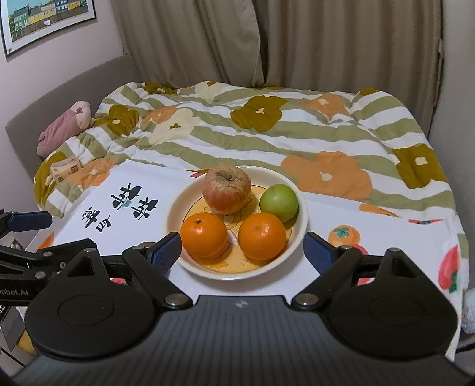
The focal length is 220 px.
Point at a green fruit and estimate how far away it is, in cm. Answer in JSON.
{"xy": [279, 202], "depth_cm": 28.4}
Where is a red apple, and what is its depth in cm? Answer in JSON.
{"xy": [226, 190], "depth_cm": 29.4}
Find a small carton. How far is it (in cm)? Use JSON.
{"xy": [63, 169], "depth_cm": 77.8}
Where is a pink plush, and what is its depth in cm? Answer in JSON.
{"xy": [65, 127], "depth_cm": 89.3}
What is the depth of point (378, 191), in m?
0.544
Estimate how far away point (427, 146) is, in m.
0.623
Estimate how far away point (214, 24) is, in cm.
104.6
